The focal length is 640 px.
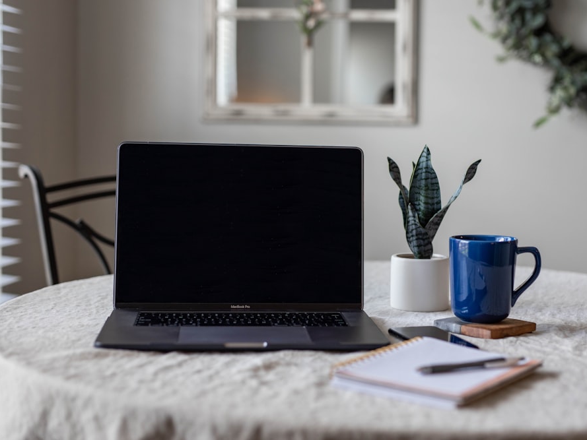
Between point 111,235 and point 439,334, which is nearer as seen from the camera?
point 439,334

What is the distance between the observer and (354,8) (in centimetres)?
337

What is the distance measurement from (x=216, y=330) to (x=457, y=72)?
7.26 ft

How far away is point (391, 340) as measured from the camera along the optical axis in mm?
851

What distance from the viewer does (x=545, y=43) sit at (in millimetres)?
2635

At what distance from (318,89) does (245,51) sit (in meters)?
0.98

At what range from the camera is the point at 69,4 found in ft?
8.74

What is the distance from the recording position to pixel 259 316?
36.8 inches

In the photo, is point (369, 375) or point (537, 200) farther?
point (537, 200)

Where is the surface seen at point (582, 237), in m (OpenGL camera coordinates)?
(1.26, -0.07, -2.77)

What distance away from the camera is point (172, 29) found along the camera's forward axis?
9.09ft

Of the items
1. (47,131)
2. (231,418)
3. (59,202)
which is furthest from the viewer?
(47,131)

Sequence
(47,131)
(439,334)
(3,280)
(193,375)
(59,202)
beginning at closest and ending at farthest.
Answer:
(193,375), (439,334), (59,202), (3,280), (47,131)

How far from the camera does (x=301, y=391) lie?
0.64m

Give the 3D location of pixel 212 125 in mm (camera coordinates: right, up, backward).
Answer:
(-349, 410, -2792)

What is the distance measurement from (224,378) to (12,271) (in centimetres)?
181

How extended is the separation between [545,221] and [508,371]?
2.29 meters

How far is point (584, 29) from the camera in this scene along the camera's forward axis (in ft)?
8.87

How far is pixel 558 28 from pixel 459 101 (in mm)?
511

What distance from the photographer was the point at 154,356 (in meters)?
0.75

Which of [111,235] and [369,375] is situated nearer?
[369,375]

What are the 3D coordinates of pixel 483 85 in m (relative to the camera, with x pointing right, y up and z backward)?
(0.82, 0.58, -2.75)

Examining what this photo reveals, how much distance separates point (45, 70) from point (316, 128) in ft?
3.64
